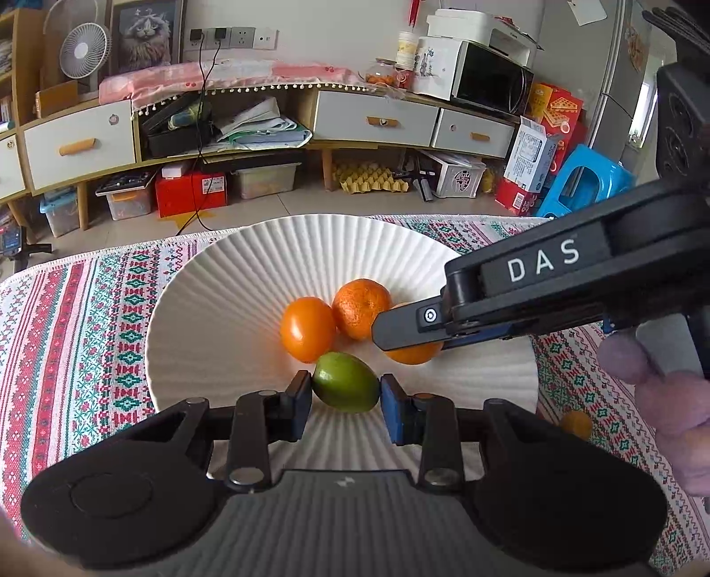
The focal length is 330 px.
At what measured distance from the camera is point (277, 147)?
33.72 inches

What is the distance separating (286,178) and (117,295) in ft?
3.096

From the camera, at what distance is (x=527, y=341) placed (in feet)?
0.558

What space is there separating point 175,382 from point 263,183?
39.39 inches

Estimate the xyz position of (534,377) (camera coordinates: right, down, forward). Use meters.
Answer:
(0.099, 0.039, 0.151)

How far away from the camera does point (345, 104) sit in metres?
0.893

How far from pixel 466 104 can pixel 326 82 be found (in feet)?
1.918

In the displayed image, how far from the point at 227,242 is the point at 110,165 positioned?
0.845 meters

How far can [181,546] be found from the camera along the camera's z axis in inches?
1.48

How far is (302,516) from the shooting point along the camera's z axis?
49mm

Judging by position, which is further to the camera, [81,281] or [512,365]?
[81,281]

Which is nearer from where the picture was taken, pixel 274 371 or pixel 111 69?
pixel 274 371

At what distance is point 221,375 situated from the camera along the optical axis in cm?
15.2

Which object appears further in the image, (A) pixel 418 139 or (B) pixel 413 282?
(A) pixel 418 139

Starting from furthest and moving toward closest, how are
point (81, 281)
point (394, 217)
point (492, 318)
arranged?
point (394, 217) > point (81, 281) > point (492, 318)

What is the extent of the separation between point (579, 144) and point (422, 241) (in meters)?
1.437

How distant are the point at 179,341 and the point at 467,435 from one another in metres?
0.135

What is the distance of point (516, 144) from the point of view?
1.196m

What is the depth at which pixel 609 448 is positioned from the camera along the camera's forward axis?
0.166 metres

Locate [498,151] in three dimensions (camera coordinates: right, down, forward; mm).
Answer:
(680, -678, 1247)

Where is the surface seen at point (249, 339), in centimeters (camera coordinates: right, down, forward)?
(-5.3, 2.0, 17.9)

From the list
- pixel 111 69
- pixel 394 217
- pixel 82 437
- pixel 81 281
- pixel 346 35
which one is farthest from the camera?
pixel 346 35

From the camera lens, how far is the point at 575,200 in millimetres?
1283
